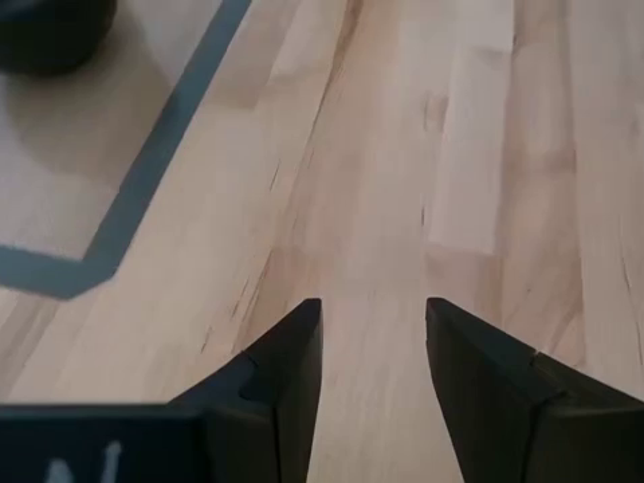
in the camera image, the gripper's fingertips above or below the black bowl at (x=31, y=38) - below
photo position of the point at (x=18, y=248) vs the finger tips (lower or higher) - higher
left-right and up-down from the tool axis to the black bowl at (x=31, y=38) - 21.1 centimeters left, 8.7 centimeters up
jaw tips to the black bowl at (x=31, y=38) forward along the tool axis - 21.3 centimeters
